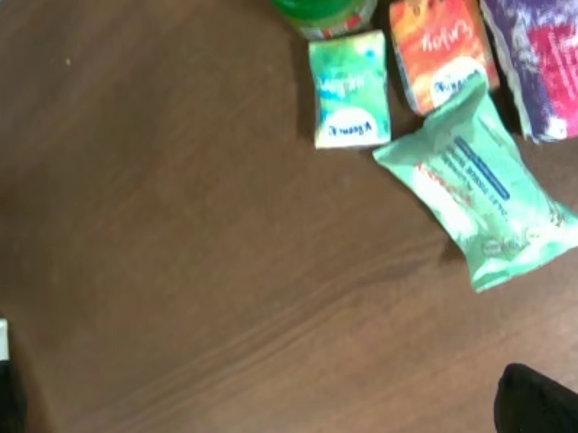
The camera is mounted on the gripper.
Operator: What distance separates the spot at column 103, row 286 from the camera? I need it in cm. Number only.
Robot: 42.6
Operator: Assess if the spot at column 25, row 378 is at a larger distance from the camera than the spot at column 267, row 275.
Robot: yes
Operator: For this image, determine the depth of the spot at column 452, row 420. I need it in cm. Number only.
Robot: 35.5
Operator: what depth is the spot at column 444, row 245 at
I need it in cm. Number only.
Robot: 34.8
Operator: how far away is the spot at column 297, row 377 from the camera in this shot
I need it in cm. Number only.
Robot: 38.3
Operator: How far are the spot at column 25, row 378 and the spot at column 103, row 286 from each other? I need it in cm. Number only.
Robot: 14.3
